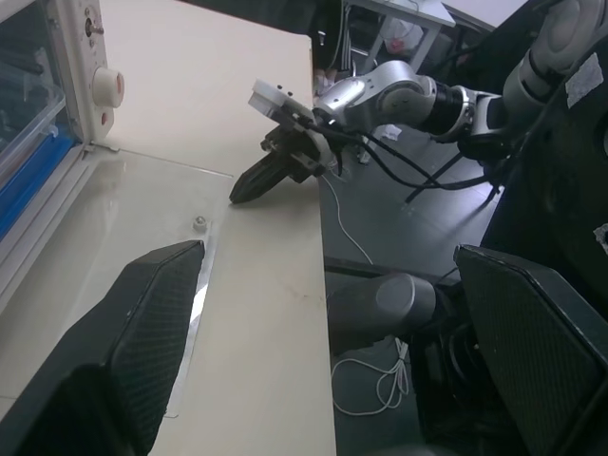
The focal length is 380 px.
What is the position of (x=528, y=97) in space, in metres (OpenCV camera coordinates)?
(0.227, -0.134, 0.375)

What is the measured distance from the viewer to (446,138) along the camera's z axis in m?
0.441

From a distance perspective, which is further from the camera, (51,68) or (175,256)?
(51,68)

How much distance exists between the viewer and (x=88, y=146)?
36.8 centimetres

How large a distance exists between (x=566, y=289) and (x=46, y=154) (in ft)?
1.236

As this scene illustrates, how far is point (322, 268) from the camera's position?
0.383m

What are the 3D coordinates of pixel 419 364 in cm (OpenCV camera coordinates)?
(16.0, 18.7, 51.8)

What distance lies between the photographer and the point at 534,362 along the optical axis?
0.225ft

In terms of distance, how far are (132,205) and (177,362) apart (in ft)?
1.071

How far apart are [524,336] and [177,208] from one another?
1.178ft

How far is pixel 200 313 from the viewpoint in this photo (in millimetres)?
318

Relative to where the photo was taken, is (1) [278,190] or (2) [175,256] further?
(1) [278,190]

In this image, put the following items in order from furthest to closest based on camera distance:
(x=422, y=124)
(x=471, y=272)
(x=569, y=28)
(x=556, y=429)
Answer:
1. (x=422, y=124)
2. (x=569, y=28)
3. (x=471, y=272)
4. (x=556, y=429)

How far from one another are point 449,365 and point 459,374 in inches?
0.63

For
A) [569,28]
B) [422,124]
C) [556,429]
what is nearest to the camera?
[556,429]

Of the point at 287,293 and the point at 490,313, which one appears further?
the point at 287,293

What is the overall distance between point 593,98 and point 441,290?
33.8cm

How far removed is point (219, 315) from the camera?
32.2 centimetres

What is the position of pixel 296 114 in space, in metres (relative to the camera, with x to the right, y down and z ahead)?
(-0.007, -0.113, 0.367)

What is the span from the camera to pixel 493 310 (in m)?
0.083

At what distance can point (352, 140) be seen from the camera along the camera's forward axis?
0.409m

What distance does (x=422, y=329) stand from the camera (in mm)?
533

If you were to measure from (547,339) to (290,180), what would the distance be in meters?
0.399
